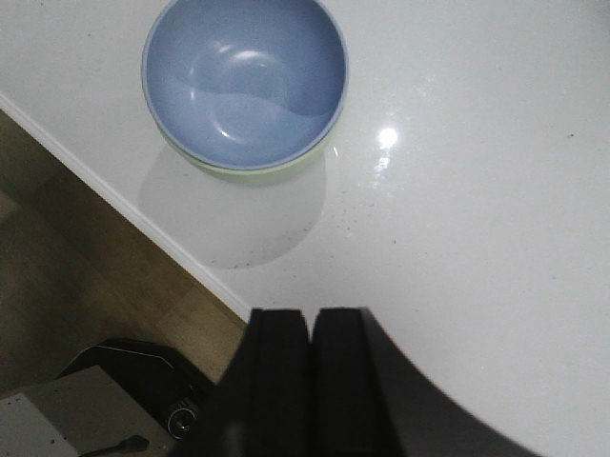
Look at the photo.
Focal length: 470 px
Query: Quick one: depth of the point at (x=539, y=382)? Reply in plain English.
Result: The camera is separated from the point at (x=539, y=382) by 30.3 centimeters.
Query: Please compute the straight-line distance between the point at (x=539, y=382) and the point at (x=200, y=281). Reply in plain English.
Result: A straight line from the point at (x=539, y=382) to the point at (x=200, y=281) would be 23.4 centimeters long.
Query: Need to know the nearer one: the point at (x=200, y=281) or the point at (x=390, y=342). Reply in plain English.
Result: Out of the point at (x=200, y=281) and the point at (x=390, y=342), closest to the camera is the point at (x=390, y=342).
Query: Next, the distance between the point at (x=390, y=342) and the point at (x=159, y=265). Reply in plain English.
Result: The real-world distance between the point at (x=390, y=342) and the point at (x=159, y=265) is approximately 106.6 centimeters.
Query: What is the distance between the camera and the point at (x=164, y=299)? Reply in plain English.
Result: The estimated depth of the point at (x=164, y=299) from the camera is 107.1 centimeters.
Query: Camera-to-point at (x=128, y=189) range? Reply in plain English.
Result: The z-distance from the camera to the point at (x=128, y=189) is 35.9 centimeters.
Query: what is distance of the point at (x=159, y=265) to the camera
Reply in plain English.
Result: Seen from the camera, the point at (x=159, y=265) lies at a depth of 109.9 centimeters.
